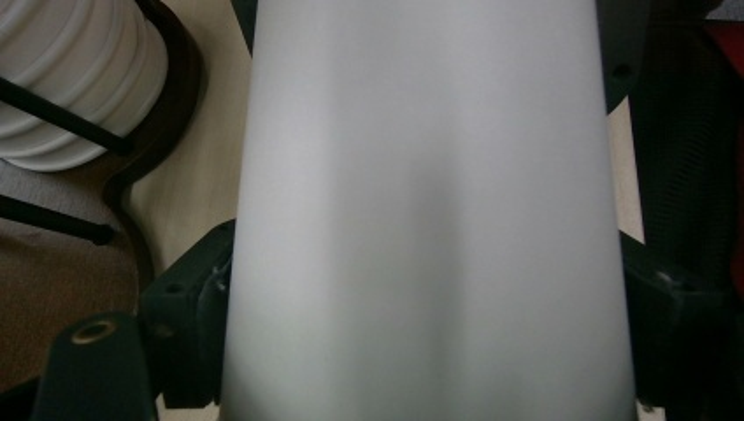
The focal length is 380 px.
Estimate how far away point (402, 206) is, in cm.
5.3
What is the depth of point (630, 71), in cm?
6.6
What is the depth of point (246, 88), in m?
0.176
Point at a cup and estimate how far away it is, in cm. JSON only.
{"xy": [430, 218], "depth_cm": 5.3}
